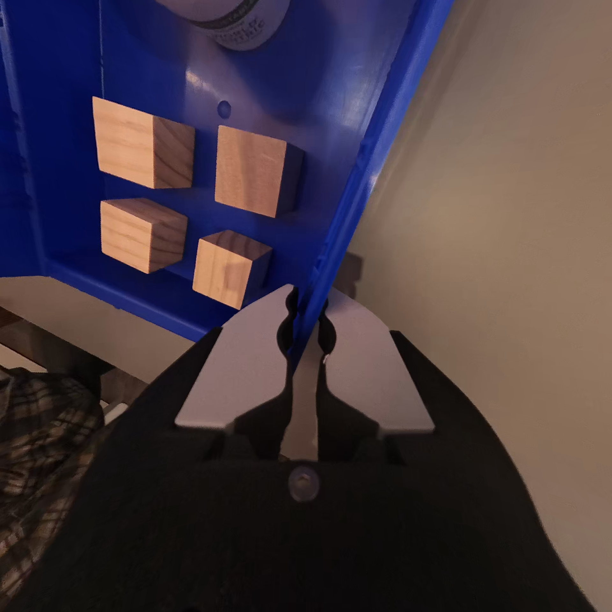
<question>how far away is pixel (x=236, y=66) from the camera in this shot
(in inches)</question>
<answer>5.9 inches</answer>
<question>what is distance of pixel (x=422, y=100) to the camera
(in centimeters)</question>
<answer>14.4 centimeters</answer>
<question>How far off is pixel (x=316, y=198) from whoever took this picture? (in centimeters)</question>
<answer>16.5 centimeters</answer>
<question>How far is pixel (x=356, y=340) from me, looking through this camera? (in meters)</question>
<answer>0.090 meters</answer>
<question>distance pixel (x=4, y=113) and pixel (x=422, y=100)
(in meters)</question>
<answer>0.232 meters</answer>
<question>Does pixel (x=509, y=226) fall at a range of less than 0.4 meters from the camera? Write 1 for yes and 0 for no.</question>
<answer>1</answer>
